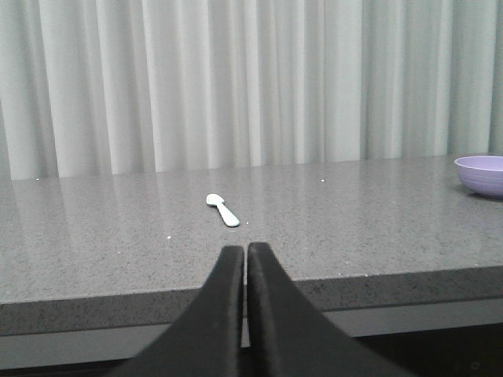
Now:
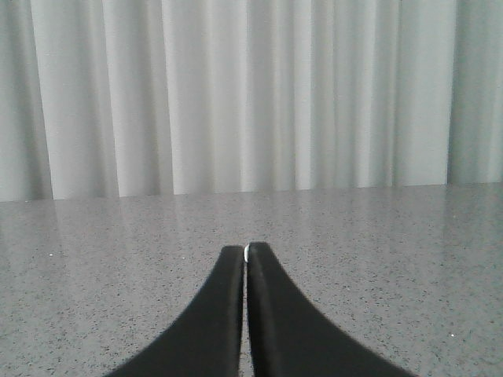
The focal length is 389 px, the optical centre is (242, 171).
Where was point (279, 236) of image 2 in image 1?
[232, 191]
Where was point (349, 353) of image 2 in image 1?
on the gripper
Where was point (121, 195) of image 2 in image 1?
[113, 173]
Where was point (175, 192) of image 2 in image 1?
[156, 170]
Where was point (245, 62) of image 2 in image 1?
[209, 68]
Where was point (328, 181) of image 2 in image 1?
[275, 159]
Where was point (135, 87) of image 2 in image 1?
[124, 87]
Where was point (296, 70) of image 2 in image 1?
[248, 74]
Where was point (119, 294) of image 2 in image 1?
[124, 221]
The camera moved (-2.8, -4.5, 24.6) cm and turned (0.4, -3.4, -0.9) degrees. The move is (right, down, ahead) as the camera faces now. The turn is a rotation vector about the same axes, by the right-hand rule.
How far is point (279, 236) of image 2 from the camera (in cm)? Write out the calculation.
Match in image 1: (232, 191)
Lens distortion: small
With the camera's turn undone = (232, 191) rotated by (-0.4, 3.4, 0.9) degrees = (255, 194)
Parallax in y = 194 − 236 = -42 px
Pixels from centre = 194 − 171 = 23 px
Depth = (focal length × move down − pixels from centre × move ahead) ÷ parallax = (389 × (-4.5) − 23 × 24.6) ÷ (-42) = (-1750.5 − 565.8) ÷ (-42) = -2316.3 ÷ (-42) = 55.2 cm
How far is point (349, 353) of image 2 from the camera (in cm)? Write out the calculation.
Match in image 1: it moves with the camera, so can't triangulate
Depth by eye ≈ 6.5 cm
